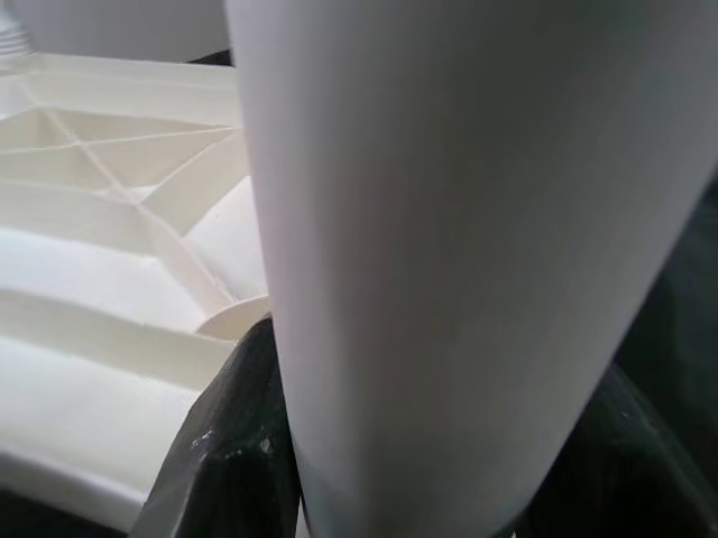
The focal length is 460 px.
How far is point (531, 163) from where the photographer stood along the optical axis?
0.139ft

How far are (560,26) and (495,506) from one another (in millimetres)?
55

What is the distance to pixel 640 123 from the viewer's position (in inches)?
1.65

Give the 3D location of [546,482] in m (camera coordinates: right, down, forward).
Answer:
(0.025, 0.029, 0.061)

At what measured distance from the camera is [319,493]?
0.063 metres

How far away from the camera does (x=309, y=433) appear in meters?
0.058

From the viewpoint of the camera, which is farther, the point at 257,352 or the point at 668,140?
the point at 257,352

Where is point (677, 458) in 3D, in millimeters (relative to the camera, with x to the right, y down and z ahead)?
(39, 24, 56)

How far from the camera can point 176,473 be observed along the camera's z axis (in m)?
0.057

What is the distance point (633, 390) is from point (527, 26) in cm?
5.0

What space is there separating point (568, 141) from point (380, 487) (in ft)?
0.147

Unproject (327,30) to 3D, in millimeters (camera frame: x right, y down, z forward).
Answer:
(-3, -20, 39)

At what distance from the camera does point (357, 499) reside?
58 mm

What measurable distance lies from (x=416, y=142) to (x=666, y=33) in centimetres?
2.2

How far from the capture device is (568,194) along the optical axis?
45 millimetres

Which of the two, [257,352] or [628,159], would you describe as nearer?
[628,159]

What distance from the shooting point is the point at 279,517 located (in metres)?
0.061

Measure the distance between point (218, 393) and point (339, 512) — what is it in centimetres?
2.3

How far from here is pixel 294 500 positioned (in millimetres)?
64

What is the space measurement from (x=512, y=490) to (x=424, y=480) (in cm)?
1.2
